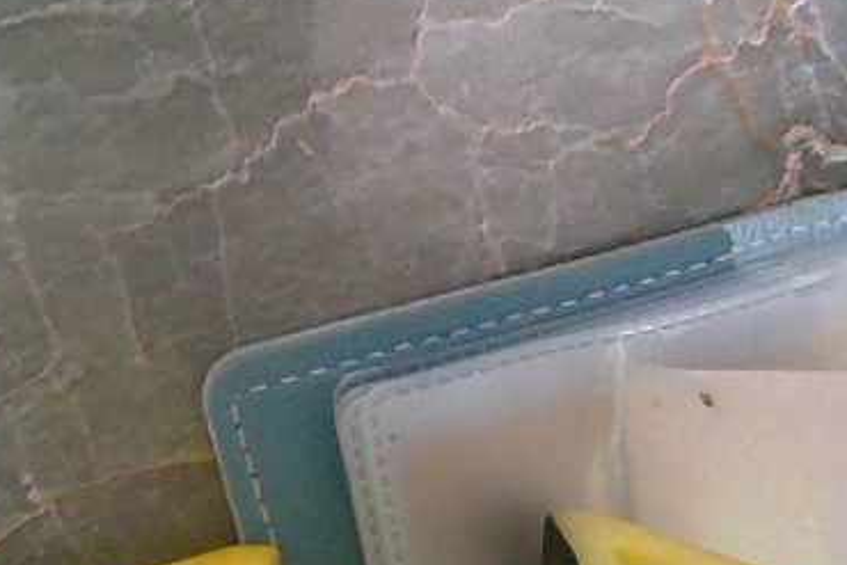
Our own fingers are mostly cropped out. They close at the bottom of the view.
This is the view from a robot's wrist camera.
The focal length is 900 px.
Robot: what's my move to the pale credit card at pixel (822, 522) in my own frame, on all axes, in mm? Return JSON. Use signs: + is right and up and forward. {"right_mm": 40, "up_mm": 9, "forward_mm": -4}
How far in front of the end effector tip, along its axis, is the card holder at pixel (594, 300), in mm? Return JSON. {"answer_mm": 15}
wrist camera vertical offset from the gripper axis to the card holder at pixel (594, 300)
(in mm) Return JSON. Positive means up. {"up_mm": 23}
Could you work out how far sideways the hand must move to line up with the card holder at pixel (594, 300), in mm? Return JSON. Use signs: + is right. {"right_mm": 20}
